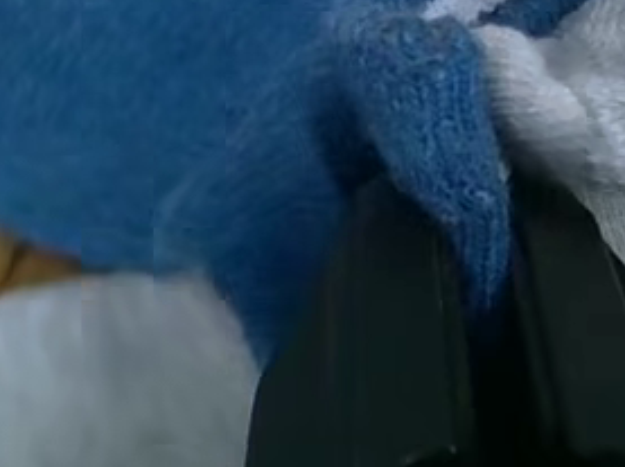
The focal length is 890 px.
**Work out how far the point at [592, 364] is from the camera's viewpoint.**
6.3 centimetres.

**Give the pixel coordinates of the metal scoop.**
I can't see the metal scoop here.

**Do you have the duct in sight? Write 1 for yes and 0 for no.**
0

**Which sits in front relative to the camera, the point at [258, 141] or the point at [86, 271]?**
That's the point at [258, 141].

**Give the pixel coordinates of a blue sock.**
[100, 66]

